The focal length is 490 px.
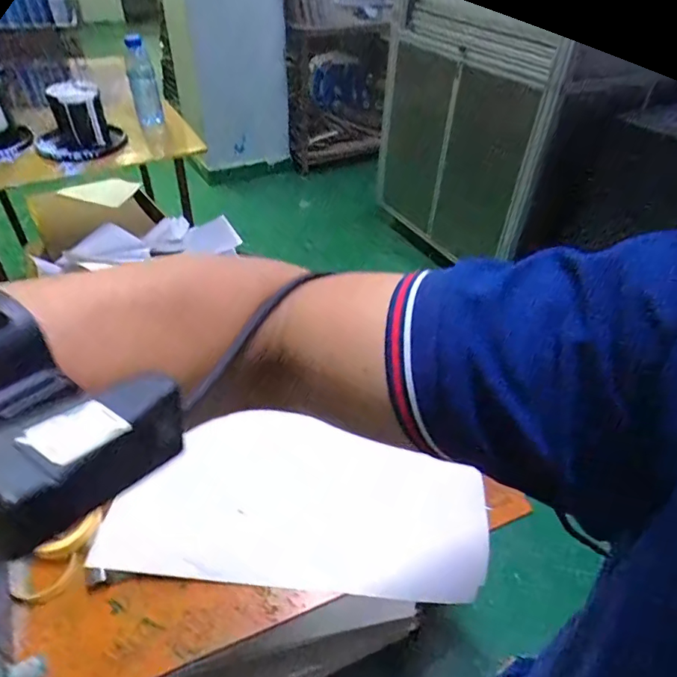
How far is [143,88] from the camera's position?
135.5 centimetres

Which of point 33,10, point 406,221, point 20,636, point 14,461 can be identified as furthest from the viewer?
point 406,221

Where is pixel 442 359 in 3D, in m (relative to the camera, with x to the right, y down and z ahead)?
(0.043, 0.008, 0.201)

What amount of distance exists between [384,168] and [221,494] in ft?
7.973

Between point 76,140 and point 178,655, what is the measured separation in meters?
1.224

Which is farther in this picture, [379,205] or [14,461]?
[379,205]

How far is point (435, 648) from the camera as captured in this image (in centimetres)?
112.2

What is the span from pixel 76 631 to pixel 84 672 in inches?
1.90

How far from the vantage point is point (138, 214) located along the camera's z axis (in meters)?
2.346

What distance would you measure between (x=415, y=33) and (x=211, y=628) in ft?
8.065

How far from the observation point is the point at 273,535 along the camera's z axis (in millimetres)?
728

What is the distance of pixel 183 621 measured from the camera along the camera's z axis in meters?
0.621

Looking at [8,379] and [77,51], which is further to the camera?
[77,51]

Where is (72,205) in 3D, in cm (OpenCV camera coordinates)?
(-123.8, -61.8, 227.4)

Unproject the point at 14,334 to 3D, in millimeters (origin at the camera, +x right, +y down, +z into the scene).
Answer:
(-102, -1, 154)

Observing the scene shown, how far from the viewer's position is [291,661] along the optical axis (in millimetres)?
1038

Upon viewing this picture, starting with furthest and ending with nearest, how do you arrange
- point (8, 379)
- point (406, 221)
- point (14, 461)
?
point (406, 221), point (8, 379), point (14, 461)

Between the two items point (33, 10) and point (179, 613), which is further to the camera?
point (33, 10)

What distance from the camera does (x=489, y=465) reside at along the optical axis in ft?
0.679

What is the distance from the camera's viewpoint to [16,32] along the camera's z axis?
143.1 cm

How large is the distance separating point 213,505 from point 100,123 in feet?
3.479

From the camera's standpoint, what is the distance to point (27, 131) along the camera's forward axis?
1.269 metres

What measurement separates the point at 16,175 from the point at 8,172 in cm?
2.3
